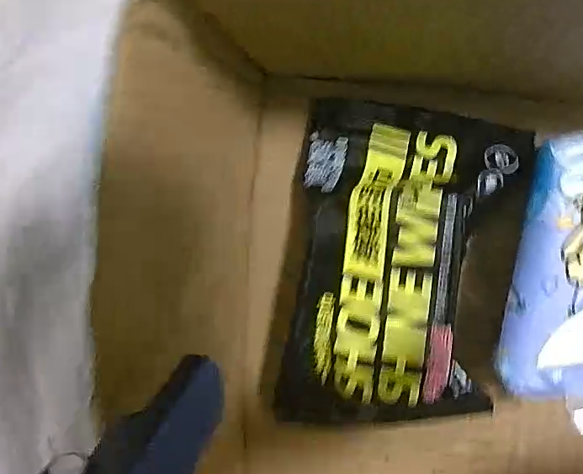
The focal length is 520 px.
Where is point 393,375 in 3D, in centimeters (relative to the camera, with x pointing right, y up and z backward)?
(3.6, -5.1, -18.1)

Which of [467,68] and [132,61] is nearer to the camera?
[132,61]

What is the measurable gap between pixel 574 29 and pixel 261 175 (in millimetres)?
132

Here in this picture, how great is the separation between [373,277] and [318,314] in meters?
0.025

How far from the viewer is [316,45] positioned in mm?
149

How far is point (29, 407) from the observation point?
22.7cm

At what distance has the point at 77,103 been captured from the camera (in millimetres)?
206

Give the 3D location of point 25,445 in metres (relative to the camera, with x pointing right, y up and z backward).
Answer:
(-0.146, -0.108, -0.231)

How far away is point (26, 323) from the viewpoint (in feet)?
0.724

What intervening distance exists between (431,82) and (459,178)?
0.039 meters

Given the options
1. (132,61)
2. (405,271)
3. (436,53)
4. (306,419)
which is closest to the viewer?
(132,61)

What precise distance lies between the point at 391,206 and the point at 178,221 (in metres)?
0.075

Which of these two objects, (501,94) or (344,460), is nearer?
(501,94)

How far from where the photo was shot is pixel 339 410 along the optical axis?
0.630 feet

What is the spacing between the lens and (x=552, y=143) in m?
0.154

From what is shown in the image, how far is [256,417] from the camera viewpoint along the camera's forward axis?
0.717 feet

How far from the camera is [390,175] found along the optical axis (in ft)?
0.592

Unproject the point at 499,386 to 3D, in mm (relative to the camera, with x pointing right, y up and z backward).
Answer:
(86, -65, -201)

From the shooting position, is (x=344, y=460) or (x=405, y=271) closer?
(x=405, y=271)

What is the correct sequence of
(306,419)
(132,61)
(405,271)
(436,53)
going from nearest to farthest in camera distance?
(132,61)
(436,53)
(405,271)
(306,419)

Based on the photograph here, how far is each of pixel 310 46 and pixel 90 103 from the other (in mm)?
107

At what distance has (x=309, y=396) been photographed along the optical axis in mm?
193

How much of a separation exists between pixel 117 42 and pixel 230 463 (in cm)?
16.5
